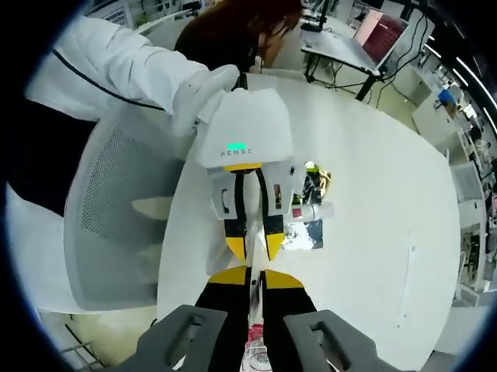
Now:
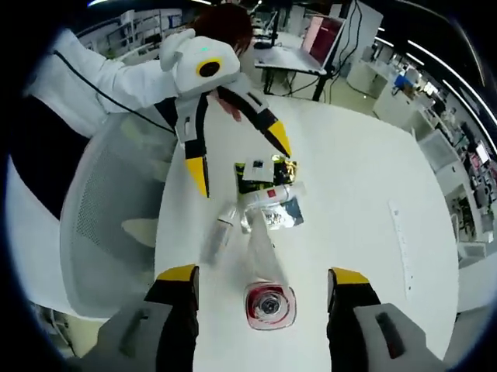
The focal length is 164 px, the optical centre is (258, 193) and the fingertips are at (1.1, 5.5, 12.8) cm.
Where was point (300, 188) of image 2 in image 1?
[328, 210]
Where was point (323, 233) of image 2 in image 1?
[339, 261]
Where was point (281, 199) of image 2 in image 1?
[306, 219]
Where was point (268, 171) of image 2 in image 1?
[298, 180]
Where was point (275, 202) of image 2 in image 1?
[298, 221]
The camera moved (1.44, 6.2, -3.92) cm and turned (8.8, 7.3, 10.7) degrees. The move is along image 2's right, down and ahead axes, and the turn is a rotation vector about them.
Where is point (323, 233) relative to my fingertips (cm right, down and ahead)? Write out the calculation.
In image 1: (339, 261)
Lens distortion: too large to triangulate
Depth by eye ≈ 30.9 cm
Right of the camera ≈ 13.2 cm
Down from the camera ≈ 8.3 cm
From the fingertips = (right, down, depth) − fingertips = (13.2, 8.3, 30.9) − (1.1, 5.5, 12.8) = (12.1, 2.8, 18.1) cm
Between the fingers? no
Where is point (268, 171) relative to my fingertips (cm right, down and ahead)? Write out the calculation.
In image 1: (298, 180)
Lens distortion: small
Without the rotation = (298, 180) rotated by (-8.8, -7.3, -10.7) degrees = (276, 200)
Disparity in y = 200 − 171 = 29 px
Pixels from centre = 200 − 193 = 7 px
Depth = (focal length × move down − pixels from centre × move ahead) ÷ disparity = (164 × 6.2 − 7 × (-3.92)) ÷ 29 = (1016.8 − (-27.44)) ÷ 29 = 1044.24 ÷ 29 = 36.0 cm
Right of the camera = (x − centre x) × depth ÷ focal length = (268 − 258) × 36.0 ÷ 164 = 2.2 cm
Down from the camera = (y − centre y) × depth ÷ focal length = (171 − 193) × 36.0 ÷ 164 = -4.8 cm
From the fingertips = (right, down, depth) − fingertips = (2.2, -4.8, 36.0) − (1.1, 5.5, 12.8) = (1.1, -10.3, 23.2) cm
Between the fingers? no
